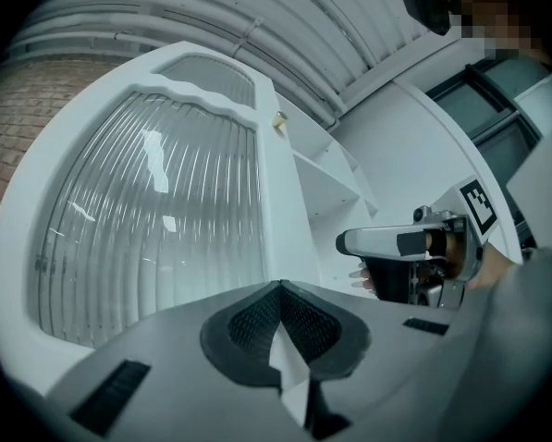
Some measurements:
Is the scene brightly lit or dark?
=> Fairly brightly lit
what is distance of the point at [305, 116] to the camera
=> 0.442 meters
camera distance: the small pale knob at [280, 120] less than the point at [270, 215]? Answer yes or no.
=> No
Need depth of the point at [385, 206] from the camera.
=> 0.826 meters
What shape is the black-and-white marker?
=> Square
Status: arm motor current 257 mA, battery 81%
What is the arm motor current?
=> The arm motor current is 257 mA.
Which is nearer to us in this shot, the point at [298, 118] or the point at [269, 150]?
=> The point at [269, 150]
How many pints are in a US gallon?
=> 8 pints
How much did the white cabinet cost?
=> I can't tell the cabinet's price from a photo.
